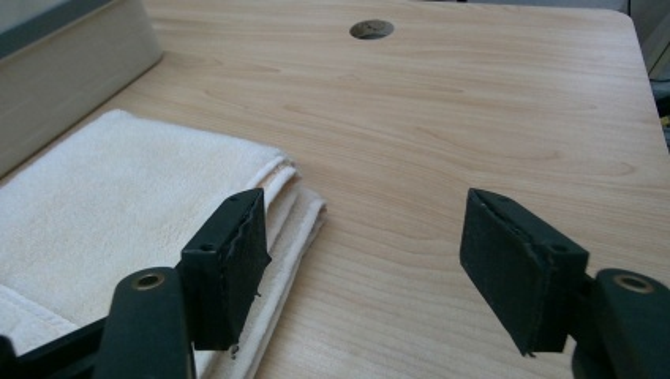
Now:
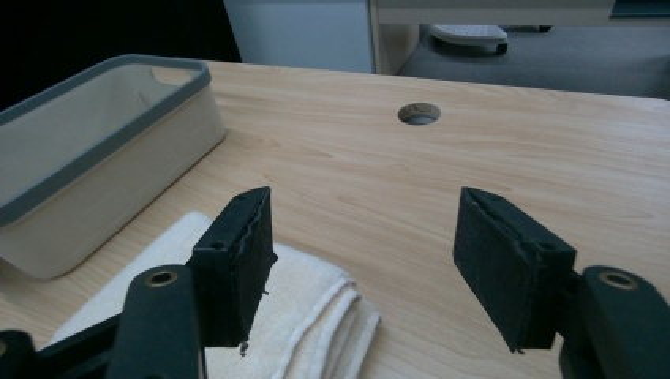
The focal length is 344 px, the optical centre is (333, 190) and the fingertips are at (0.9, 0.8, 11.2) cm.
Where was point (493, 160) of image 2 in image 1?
[447, 67]
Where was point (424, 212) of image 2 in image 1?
[375, 115]
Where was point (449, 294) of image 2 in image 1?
[398, 185]
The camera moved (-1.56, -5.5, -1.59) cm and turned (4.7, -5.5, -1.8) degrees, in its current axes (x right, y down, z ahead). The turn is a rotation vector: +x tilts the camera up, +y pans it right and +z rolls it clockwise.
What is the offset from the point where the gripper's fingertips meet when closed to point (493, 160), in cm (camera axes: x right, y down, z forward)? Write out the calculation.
In image 1: (447, 67)
Lens distortion: small
With the camera's turn undone = (447, 67) rotated by (-4.7, 5.5, 1.8) degrees = (485, 98)
Shift in y = 98 − 160 = -62 px
Pixels from centre = 98 − 190 = -92 px
Depth = (focal length × move down − pixels from centre × move ahead) ÷ shift = (344 × (-5.5) − (-92) × (-1.59)) ÷ (-62) = (-1892 − 146.28) ÷ (-62) = -2038.28 ÷ (-62) = 32.9 cm
Right of the camera = (x − centre x) × depth ÷ focal length = (493 − 333) × 32.9 ÷ 344 = 15.3 cm
Down from the camera = (y − centre y) × depth ÷ focal length = (160 − 190) × 32.9 ÷ 344 = -2.9 cm
Offset = (right, down, depth) − fingertips = (15.3, -2.9, 32.9) − (0.9, 0.8, 11.2) = (14.4, -3.7, 21.7) cm
Would the fingertips close on that exact spot? no
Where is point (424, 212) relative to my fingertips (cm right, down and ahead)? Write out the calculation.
In image 1: (375, 115)
Lens distortion: small
With the camera's turn undone = (375, 115) rotated by (-4.7, 5.5, 1.8) degrees = (410, 145)
Shift in y = 145 − 212 = -67 px
Pixels from centre = 145 − 190 = -45 px
Depth = (focal length × move down − pixels from centre × move ahead) ÷ shift = (344 × (-5.5) − (-45) × (-1.59)) ÷ (-67) = (-1892 − 71.55) ÷ (-67) = -1963.55 ÷ (-67) = 29.3 cm
Right of the camera = (x − centre x) × depth ÷ focal length = (424 − 333) × 29.3 ÷ 344 = 7.8 cm
Down from the camera = (y − centre y) × depth ÷ focal length = (212 − 190) × 29.3 ÷ 344 = 1.9 cm
Offset = (right, down, depth) − fingertips = (7.8, 1.9, 29.3) − (0.9, 0.8, 11.2) = (6.9, 1.1, 18.1) cm
Would the fingertips close on that exact spot? no
